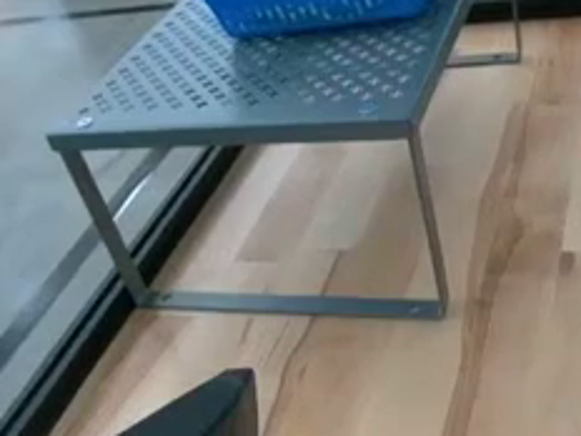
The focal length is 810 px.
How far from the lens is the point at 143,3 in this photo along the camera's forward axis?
358.5 centimetres

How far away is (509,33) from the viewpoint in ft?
2.35

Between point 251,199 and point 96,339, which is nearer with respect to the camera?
point 96,339

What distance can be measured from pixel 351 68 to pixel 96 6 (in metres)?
3.48

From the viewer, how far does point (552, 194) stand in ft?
1.72

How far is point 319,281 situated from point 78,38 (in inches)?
124.74

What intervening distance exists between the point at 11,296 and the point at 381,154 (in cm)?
174.4

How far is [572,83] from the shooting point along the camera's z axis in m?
0.62

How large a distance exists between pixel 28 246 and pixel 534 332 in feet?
6.77

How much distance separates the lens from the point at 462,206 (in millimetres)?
540

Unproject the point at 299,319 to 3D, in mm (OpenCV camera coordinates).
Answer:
(6, 62, 496)

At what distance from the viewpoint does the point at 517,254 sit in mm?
488

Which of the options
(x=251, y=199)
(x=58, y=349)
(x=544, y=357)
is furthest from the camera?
(x=251, y=199)

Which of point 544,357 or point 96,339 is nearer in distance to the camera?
point 544,357

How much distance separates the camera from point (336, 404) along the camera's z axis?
43.2cm

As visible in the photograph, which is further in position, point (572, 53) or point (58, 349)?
point (572, 53)

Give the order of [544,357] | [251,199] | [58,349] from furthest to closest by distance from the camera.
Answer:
[251,199]
[58,349]
[544,357]

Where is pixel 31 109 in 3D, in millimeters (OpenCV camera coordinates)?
(-927, -389, 3043)

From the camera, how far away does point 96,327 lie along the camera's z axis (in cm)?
52.0

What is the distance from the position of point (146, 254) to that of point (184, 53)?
14.0cm

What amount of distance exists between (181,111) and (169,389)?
0.525 ft

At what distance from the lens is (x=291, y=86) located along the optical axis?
441 mm

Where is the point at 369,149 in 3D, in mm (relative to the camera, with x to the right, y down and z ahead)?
(62, -53, 626)
